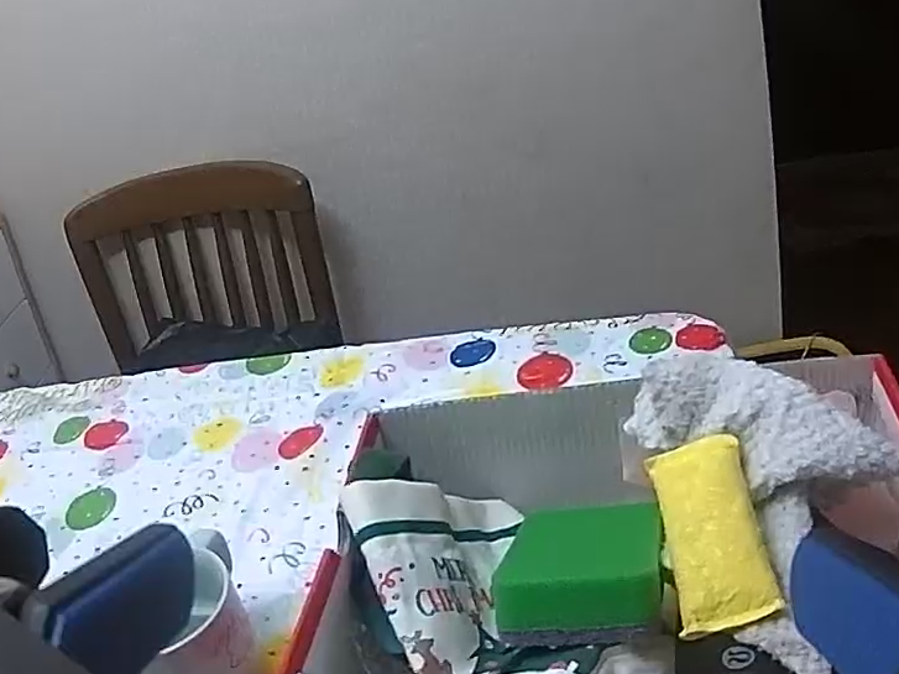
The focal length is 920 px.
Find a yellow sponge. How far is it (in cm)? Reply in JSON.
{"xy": [716, 529], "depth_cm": 37.4}
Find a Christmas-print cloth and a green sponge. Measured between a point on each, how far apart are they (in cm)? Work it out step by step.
Christmas-print cloth: at (438, 579), depth ≈ 40.9 cm
Green sponge: at (580, 567), depth ≈ 37.7 cm
Difference in the image plane ≈ 6.4 cm
Depth difference = 40.9 − 37.7 = 3.2 cm
Straight-line distance = √(difference in the image plane² + depth difference²) = √(6.4² + 3.2²) = 7.2 cm
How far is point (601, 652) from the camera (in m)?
0.365
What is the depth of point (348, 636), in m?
0.385
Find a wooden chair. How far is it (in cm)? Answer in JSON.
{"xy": [209, 257], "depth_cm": 147.7}
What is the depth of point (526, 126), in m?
1.425
